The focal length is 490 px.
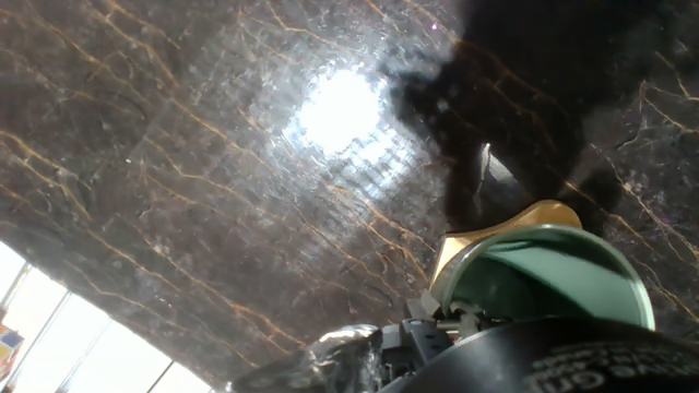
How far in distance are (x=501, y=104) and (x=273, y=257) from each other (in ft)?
0.740

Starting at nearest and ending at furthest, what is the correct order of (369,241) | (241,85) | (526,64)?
(526,64)
(241,85)
(369,241)

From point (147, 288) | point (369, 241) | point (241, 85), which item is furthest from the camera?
point (147, 288)

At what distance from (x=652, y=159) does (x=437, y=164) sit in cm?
16.0

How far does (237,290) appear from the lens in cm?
44.3

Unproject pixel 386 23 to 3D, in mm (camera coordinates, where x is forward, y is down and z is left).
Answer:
(359, -128, -21)

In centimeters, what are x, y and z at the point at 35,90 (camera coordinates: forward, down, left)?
(39.9, -8.8, 25.8)

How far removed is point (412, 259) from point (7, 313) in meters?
0.391

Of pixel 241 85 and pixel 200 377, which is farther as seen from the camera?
pixel 200 377

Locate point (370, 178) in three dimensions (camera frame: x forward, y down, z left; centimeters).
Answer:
(39.8, -1.7, -1.1)

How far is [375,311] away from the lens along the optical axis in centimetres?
43.8

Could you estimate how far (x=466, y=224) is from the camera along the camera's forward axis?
1.324 feet

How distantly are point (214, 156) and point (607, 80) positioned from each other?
30.5 cm

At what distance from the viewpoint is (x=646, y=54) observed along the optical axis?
35.0 cm

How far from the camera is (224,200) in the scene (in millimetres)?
416

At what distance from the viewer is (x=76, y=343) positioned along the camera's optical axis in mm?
478

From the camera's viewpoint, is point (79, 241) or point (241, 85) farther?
point (79, 241)

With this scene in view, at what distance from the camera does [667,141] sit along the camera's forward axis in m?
0.368

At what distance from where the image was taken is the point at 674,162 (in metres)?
0.373

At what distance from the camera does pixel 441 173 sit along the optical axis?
0.391m

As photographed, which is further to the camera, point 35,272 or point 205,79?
point 35,272

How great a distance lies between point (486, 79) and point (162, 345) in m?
0.375

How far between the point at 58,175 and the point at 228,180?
14.8 centimetres
